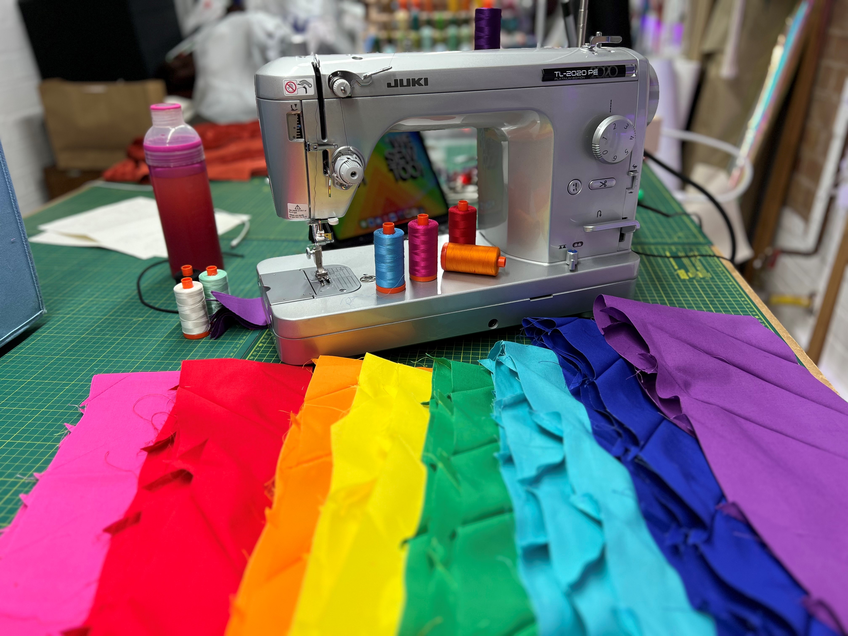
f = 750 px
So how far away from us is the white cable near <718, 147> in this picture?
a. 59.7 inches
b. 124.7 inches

a

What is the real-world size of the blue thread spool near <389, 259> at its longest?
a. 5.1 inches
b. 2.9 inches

b

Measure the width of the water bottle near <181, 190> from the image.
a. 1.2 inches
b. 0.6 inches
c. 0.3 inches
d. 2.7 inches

d

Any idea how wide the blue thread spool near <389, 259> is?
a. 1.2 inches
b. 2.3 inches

a

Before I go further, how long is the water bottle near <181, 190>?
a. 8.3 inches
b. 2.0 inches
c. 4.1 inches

a

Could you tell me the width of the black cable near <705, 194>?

0.3 inches

